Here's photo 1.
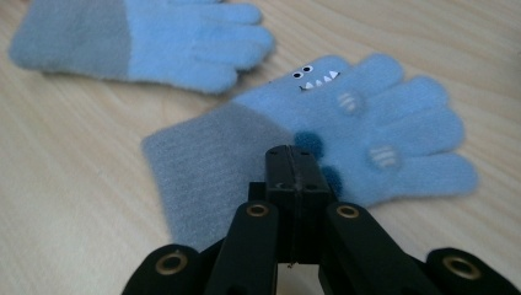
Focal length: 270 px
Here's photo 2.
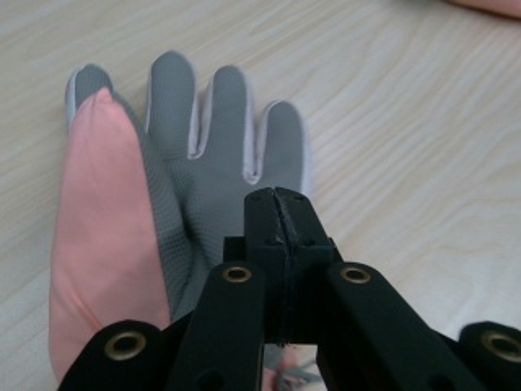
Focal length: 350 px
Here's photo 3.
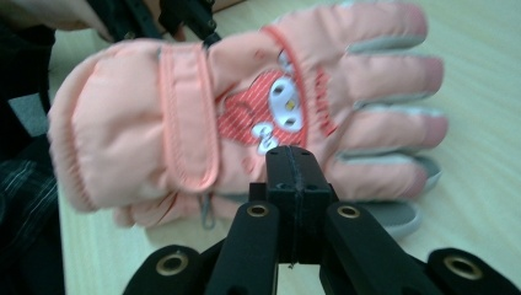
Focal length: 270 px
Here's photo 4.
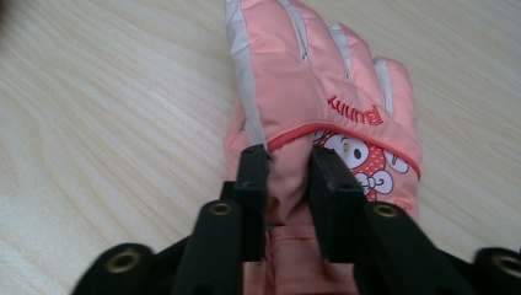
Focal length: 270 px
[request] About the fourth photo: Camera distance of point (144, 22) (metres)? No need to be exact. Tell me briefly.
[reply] It's about 0.17 meters away.
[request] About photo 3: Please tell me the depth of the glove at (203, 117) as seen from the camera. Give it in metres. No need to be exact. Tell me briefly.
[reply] Around 0.10 meters.
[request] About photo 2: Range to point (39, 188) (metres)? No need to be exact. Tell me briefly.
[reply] Point (39, 188) sits about 0.17 meters away.
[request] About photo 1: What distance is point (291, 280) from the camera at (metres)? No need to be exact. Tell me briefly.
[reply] 0.09 meters, roughly.
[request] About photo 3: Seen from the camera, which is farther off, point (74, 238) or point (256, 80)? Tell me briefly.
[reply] Point (74, 238), by depth.
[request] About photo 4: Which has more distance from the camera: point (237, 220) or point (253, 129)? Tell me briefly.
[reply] Point (253, 129), it's more distant.
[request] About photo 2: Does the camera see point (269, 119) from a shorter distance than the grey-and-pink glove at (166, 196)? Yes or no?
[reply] No.
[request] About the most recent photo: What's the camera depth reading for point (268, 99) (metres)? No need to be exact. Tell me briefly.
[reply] The camera is 0.09 meters from point (268, 99).
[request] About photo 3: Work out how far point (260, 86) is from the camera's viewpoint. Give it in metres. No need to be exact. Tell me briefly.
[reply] 0.13 meters, roughly.
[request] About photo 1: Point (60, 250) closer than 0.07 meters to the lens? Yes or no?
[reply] No.
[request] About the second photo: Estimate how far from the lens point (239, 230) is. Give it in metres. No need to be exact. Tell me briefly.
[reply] 0.13 meters, roughly.
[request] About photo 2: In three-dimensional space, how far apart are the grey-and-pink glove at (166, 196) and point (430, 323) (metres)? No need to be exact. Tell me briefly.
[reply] About 0.13 meters.
